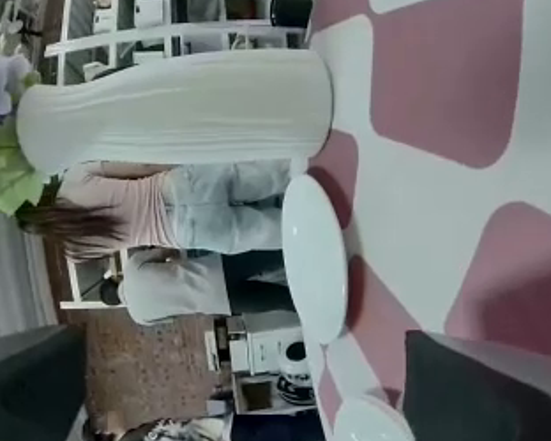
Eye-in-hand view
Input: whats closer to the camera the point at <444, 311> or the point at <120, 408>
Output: point at <444, 311>
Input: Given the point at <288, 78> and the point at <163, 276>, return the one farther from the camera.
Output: point at <163, 276>
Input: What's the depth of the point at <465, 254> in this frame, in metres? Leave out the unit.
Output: 0.095
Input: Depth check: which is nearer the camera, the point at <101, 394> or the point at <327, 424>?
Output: point at <327, 424>
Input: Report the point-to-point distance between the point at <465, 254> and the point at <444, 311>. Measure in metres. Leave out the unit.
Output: 0.029
